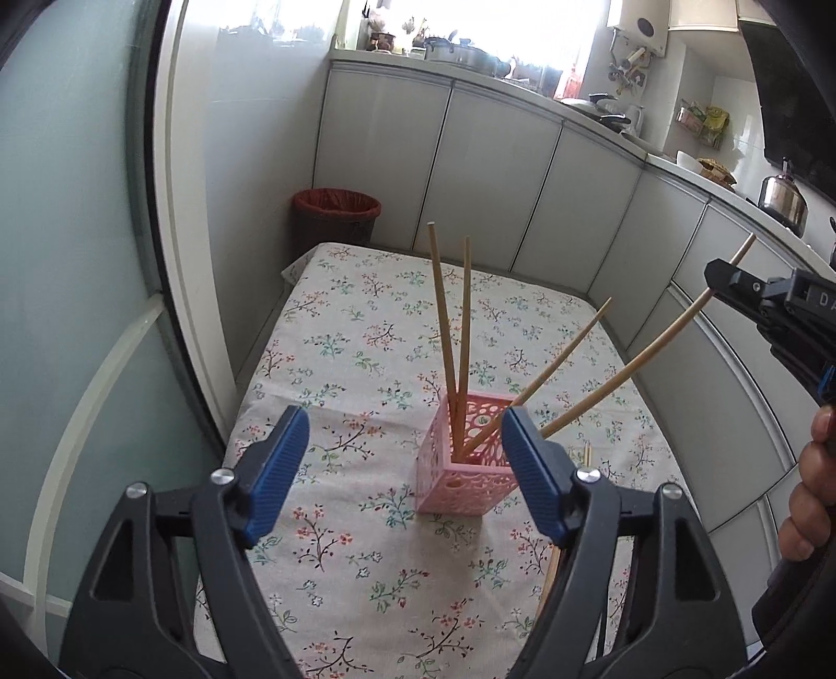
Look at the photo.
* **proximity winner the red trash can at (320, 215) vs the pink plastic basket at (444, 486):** the pink plastic basket
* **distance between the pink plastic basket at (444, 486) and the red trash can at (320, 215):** 74.7 cm
